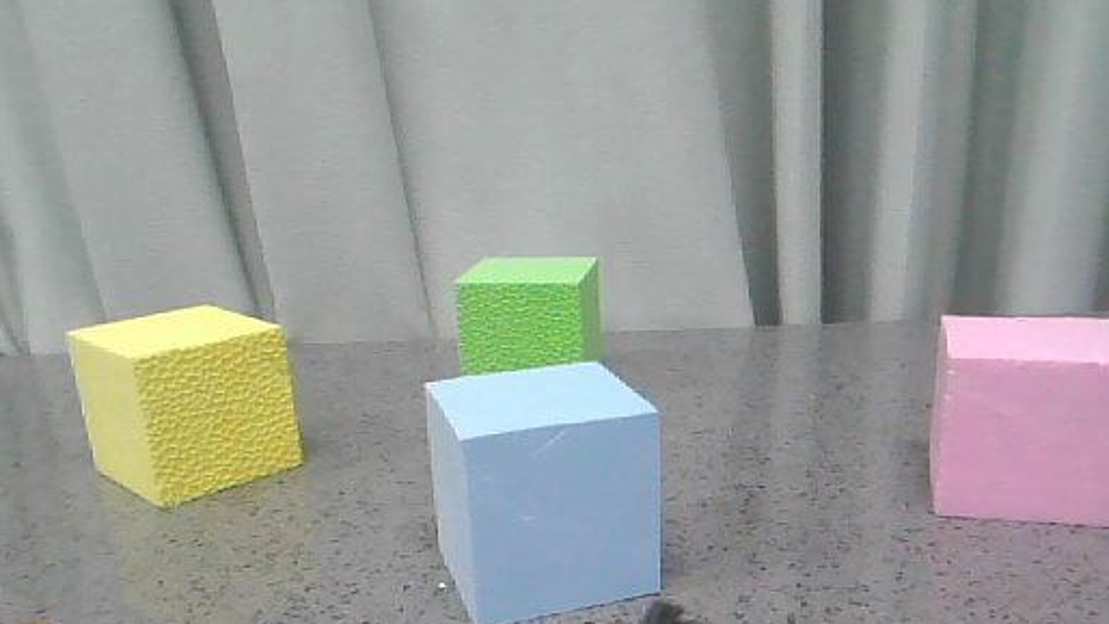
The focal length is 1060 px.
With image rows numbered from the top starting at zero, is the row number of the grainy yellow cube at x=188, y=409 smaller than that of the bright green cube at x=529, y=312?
no

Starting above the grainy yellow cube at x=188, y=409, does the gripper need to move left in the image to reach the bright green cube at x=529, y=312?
no

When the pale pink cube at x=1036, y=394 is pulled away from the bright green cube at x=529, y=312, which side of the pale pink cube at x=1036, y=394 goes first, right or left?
right

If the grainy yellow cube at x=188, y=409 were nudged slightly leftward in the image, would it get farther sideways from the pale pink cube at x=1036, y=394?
yes

